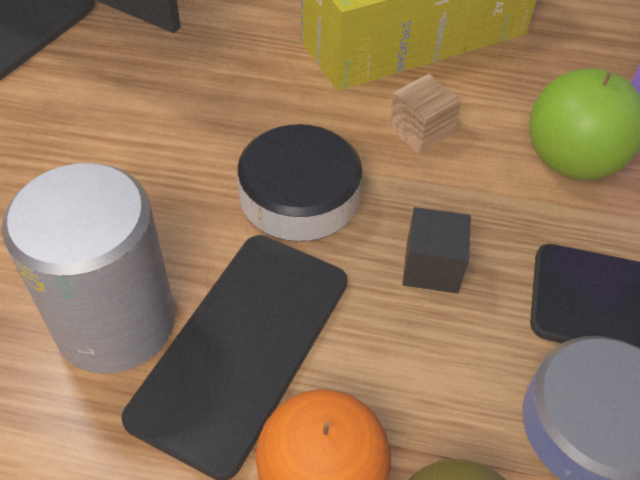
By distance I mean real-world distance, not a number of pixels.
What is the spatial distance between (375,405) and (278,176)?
16.3 cm

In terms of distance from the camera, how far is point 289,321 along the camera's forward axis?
45.3 centimetres

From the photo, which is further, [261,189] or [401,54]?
[401,54]

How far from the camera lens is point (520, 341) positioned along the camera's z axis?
1.503 feet

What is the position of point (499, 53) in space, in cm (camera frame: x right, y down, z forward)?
(15.5, -16.1, 63.3)

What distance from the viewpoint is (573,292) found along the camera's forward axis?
0.472m

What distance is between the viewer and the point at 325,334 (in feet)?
1.500

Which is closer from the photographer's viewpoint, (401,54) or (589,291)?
(589,291)

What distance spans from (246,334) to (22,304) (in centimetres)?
14.6

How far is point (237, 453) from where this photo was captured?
0.401m

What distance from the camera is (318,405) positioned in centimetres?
36.3

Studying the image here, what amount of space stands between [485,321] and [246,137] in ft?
0.749

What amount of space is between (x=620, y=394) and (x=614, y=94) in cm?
20.8

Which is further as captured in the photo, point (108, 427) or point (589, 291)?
point (589, 291)

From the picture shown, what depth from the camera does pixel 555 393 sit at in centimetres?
39.9

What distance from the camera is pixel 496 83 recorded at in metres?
0.609

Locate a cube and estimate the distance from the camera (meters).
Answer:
[437,250], 0.453 meters

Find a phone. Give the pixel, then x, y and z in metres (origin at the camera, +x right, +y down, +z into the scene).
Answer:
[235, 357], at (-0.050, 0.070, 0.436)

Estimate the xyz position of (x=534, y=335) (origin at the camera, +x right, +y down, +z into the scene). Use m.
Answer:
(0.134, 0.060, 0.461)
